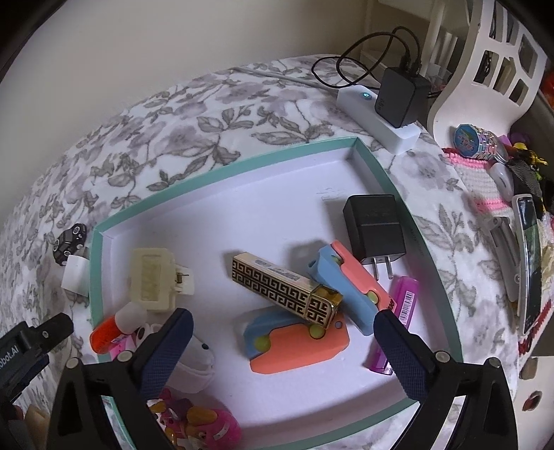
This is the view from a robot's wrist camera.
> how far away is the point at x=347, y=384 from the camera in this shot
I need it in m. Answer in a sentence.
Along the camera's viewing axis, the point at x=347, y=384 is 0.126 m out.
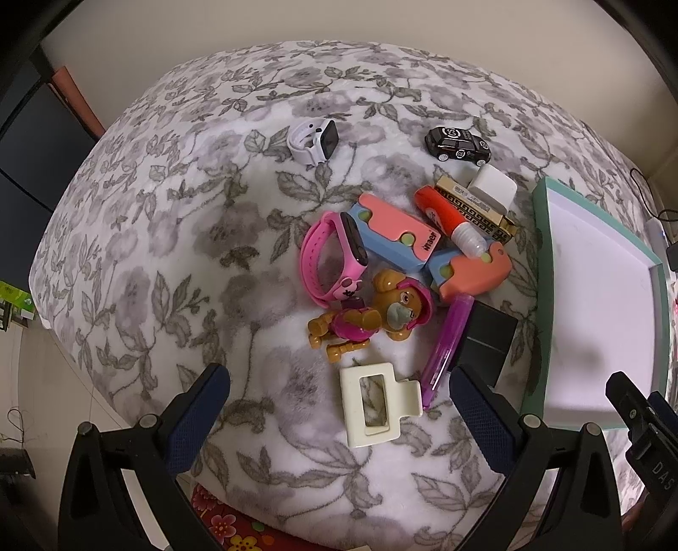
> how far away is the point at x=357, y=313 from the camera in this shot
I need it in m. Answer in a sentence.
Along the camera's viewing axis, the point at x=357, y=313 is 0.147 m out.
